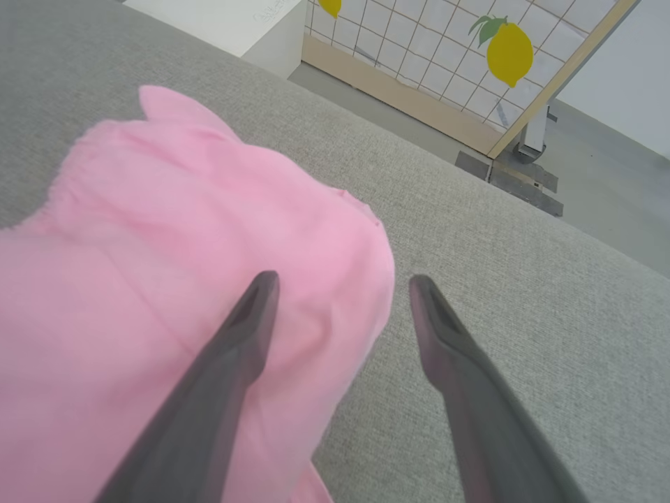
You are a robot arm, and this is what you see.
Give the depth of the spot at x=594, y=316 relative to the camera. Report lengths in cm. 19.3
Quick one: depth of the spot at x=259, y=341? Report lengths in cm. 8.4
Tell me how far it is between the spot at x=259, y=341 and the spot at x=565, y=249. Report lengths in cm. 21.3
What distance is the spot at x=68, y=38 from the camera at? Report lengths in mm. 201
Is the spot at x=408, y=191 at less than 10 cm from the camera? no
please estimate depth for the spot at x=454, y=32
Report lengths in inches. 22.5
